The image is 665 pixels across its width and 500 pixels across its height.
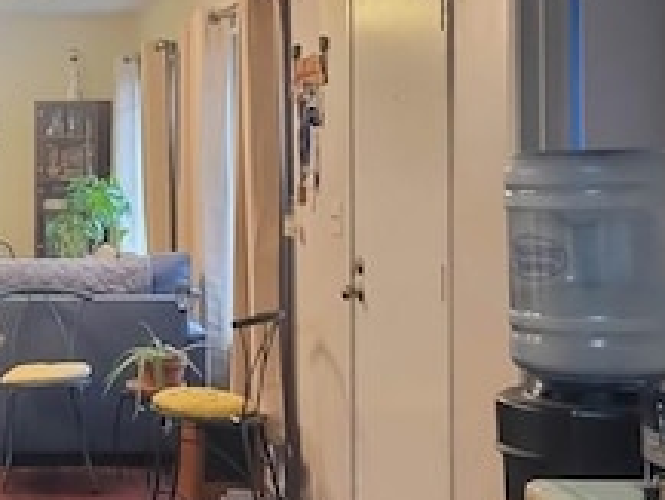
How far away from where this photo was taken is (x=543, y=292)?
268 centimetres

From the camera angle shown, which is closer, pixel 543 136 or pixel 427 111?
pixel 543 136

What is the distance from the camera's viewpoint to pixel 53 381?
5457 mm

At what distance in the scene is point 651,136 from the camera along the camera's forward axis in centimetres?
329

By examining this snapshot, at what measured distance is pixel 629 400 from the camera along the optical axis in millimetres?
2605

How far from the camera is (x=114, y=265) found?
19.9 feet

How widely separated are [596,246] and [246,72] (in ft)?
10.1

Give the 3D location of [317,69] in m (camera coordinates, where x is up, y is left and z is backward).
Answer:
(0.64, 0.06, -5.03)

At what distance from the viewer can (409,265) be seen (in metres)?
4.06

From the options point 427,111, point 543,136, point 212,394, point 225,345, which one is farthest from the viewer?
point 225,345

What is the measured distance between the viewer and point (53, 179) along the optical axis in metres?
9.52

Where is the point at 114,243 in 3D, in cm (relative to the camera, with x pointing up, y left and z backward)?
(4, 136, -867)

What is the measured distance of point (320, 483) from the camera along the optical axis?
4987mm

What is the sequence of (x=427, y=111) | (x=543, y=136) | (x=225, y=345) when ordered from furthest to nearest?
1. (x=225, y=345)
2. (x=427, y=111)
3. (x=543, y=136)

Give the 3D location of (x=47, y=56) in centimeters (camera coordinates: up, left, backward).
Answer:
(135, 198, -961)

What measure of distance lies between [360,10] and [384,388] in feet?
3.94

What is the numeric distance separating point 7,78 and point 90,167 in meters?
0.85

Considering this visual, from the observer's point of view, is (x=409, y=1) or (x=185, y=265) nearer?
(x=409, y=1)

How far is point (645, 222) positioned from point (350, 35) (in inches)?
84.8

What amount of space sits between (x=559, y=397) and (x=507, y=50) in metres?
1.03

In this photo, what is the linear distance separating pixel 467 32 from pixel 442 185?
0.42 m

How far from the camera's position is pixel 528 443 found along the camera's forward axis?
2620 mm

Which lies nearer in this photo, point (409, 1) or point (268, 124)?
point (409, 1)
